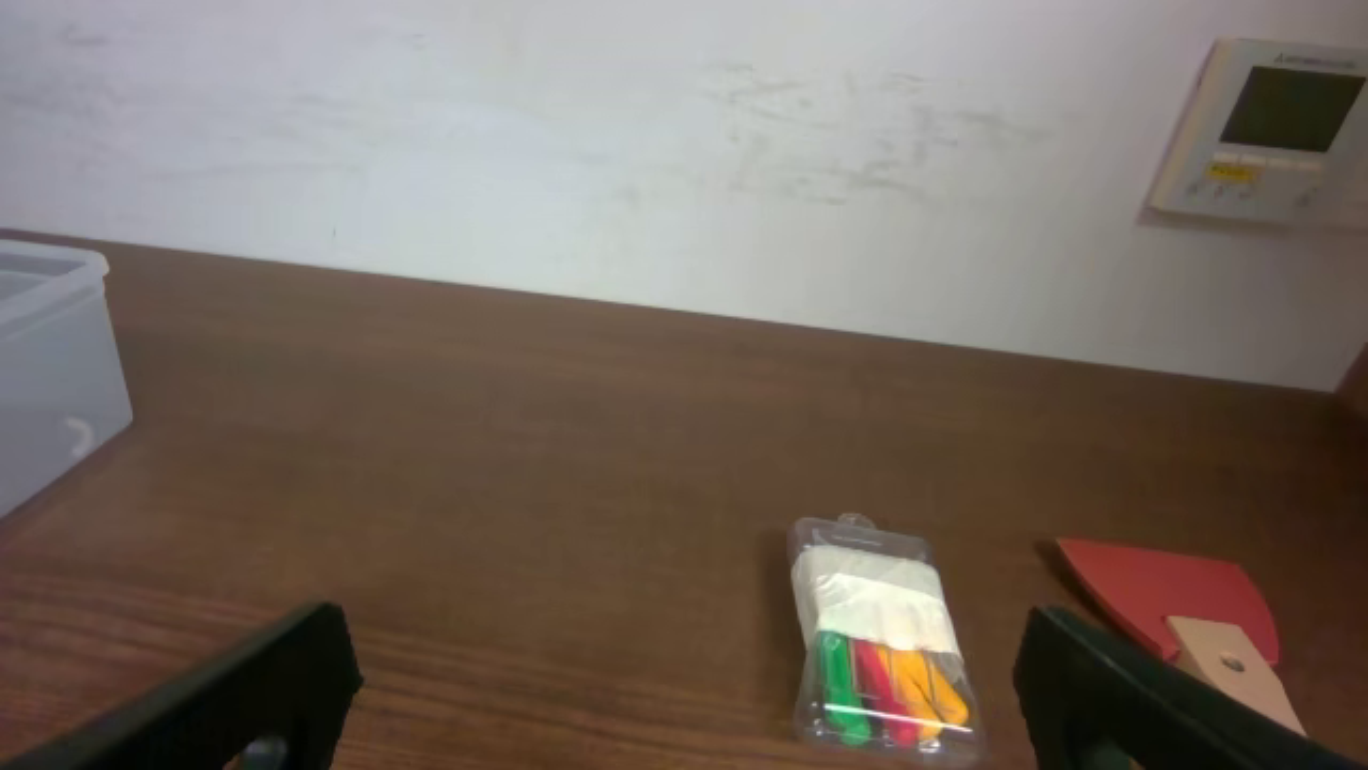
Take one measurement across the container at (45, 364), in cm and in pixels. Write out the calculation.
Real size ≈ 11.5 cm
Edges: (66, 249), (66, 471)
Size in the image = 471 − 249 = 222 px
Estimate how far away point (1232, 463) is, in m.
0.49
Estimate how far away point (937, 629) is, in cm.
28.5
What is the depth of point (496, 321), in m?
0.57
